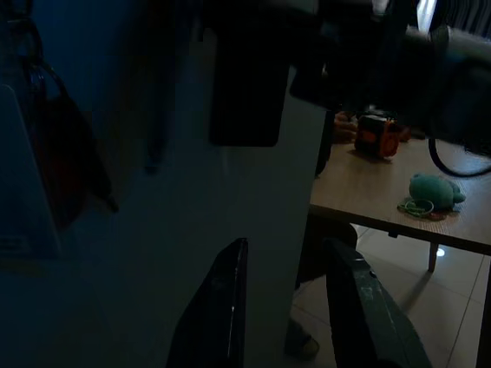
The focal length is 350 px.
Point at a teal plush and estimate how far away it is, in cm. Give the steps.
Pixel: (433, 188)
Opposite edges: (411, 180), (457, 203)
Size in the image = sqrt((457 - 411)^2 + (203 - 180)^2) = 51 px
Physical size ≈ 8.3 cm
Depth = focal length * physical size / size in the image = 350 * 8.3 / 51 = 57.0 cm
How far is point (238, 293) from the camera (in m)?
0.082
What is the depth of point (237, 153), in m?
0.335
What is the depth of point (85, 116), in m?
0.200
